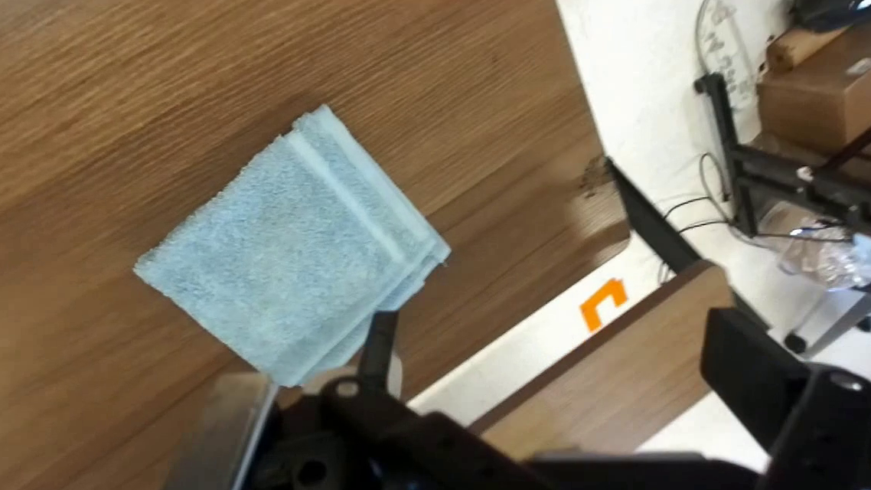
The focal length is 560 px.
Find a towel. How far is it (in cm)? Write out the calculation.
Location: (277, 252)
Edges: (213, 335), (390, 180)
Size in the image = √((390 - 213)² + (335 - 180)²) = 235 px
True size ≈ 18.2 cm
Depth = focal length × true size / size in the image = 560 × 18.2 / 235 = 43.4 cm
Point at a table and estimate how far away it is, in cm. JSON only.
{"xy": [72, 138], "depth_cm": 35.6}
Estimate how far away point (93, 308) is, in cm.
40.3
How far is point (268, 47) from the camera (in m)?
0.377
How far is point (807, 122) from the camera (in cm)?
128.7
